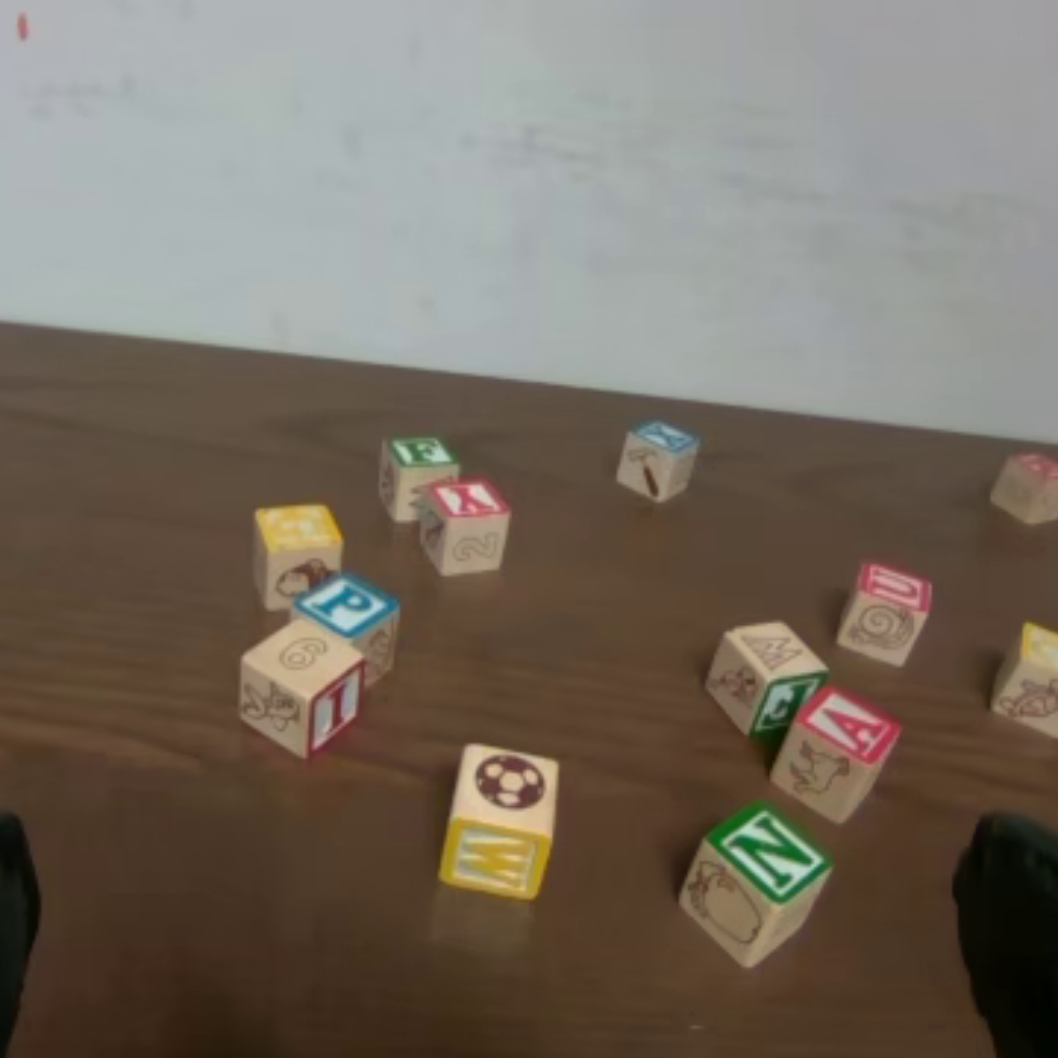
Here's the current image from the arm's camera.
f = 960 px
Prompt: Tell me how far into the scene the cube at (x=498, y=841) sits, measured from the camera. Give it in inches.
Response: The depth is 10.8 in.

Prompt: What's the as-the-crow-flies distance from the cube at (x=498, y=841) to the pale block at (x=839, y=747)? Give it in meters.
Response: Around 0.126 m.

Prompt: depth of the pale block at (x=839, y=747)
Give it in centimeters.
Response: Depth: 32.2 cm.

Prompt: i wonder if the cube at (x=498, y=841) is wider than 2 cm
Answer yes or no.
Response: Yes

